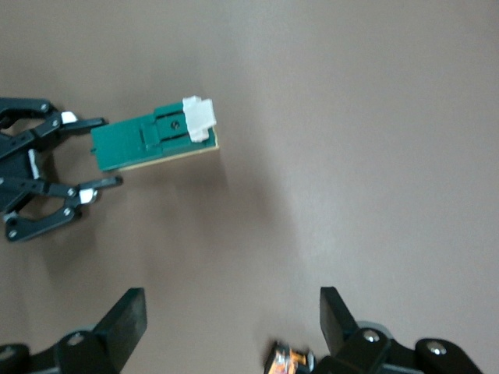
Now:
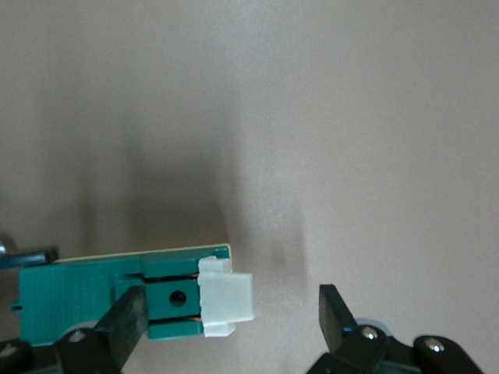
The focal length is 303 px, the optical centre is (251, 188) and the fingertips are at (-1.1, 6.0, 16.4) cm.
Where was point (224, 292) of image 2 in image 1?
[197, 112]
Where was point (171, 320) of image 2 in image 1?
[173, 138]
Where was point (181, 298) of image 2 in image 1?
[176, 124]
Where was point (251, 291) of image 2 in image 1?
[211, 107]
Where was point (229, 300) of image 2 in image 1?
[200, 116]
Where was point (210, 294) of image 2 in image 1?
[190, 115]
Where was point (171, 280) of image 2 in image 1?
[170, 115]
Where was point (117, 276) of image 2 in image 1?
[142, 125]
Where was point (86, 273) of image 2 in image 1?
[125, 126]
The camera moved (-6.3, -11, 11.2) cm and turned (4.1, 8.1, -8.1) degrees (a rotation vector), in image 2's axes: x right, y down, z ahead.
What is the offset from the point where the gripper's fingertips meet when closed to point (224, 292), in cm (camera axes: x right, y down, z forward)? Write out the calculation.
In image 1: (197, 112)
Lens distortion: small
Corrected for the turn = (197, 112) rotated by (-4.1, -8.1, 8.1) degrees = (163, 123)
Shift in y = 123 − 292 = -169 px
Pixels from centre = 123 − 188 = -65 px
Depth = (focal length × move down − pixels from centre × move ahead) ÷ shift = (303 × (-11) − (-65) × 11.2) ÷ (-169) = (-3333 − (-728)) ÷ (-169) = -2605 ÷ (-169) = 15.4 cm
Right of the camera = (x − centre x) × depth ÷ focal length = (224 − 251) × 15.4 ÷ 303 = -1.4 cm
Down from the camera = (y − centre y) × depth ÷ focal length = (292 − 188) × 15.4 ÷ 303 = 5.3 cm
From the fingertips = (right, down, depth) − fingertips = (-1.4, 5.3, 15.4) − (-1.1, 6.0, 16.4) = (-0.3, -0.7, -1.0) cm
Between the fingers? yes
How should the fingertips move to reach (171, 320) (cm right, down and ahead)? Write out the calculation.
In image 1: (173, 138)
Lens distortion: small
Corrected for the turn = (173, 138) rotated by (-4.1, -8.1, 8.1) degrees = (133, 144)
Shift in y = 144 − 320 = -176 px
Pixels from centre = 144 − 188 = -44 px
Depth = (focal length × move down − pixels from centre × move ahead) ÷ shift = (303 × (-11) − (-44) × 11.2) ÷ (-176) = (-3333 − (-492.8)) ÷ (-176) = -2840.2 ÷ (-176) = 16.1 cm
Right of the camera = (x − centre x) × depth ÷ focal length = (171 − 251) × 16.1 ÷ 303 = -4.3 cm
Down from the camera = (y − centre y) × depth ÷ focal length = (320 − 188) × 16.1 ÷ 303 = 7.0 cm
From the fingertips = (right, down, depth) − fingertips = (-4.3, 7.0, 16.1) − (-1.1, 6.0, 16.4) = (-3.2, 1.0, -0.3) cm
Between the fingers? maybe
